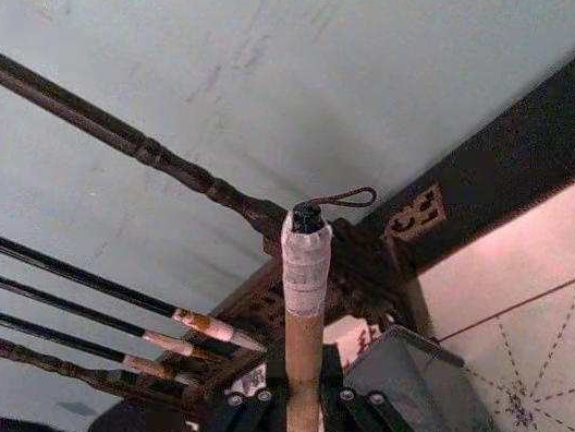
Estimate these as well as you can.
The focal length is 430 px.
point (207, 287) distance from lens: 49.3 centimeters
point (295, 4) distance from lens: 26.7 centimeters
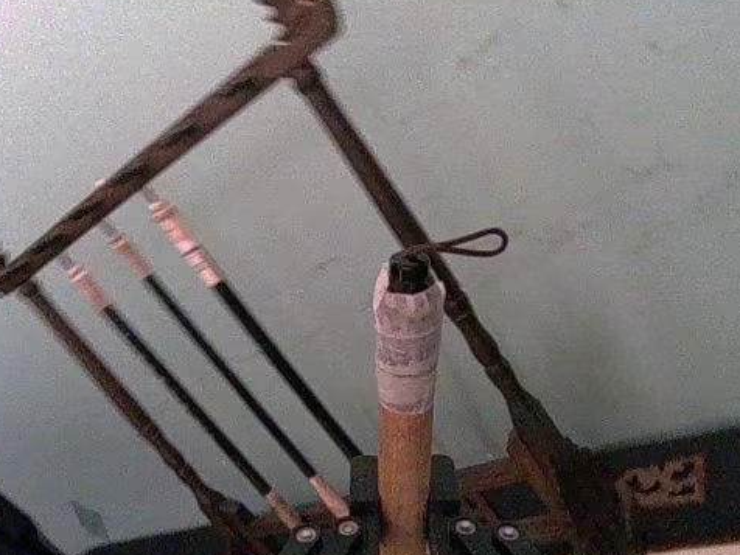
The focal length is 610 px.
point (549, 303) distance from lens: 39.9 centimeters
point (366, 404) distance from lens: 51.5 centimeters
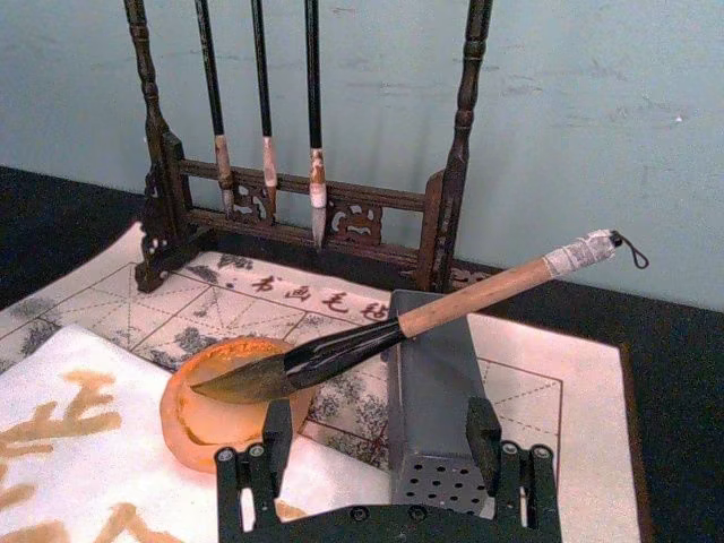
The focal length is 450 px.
point (208, 138) distance from lens: 51.1 centimeters
point (546, 505) distance from lens: 11.7 centimeters
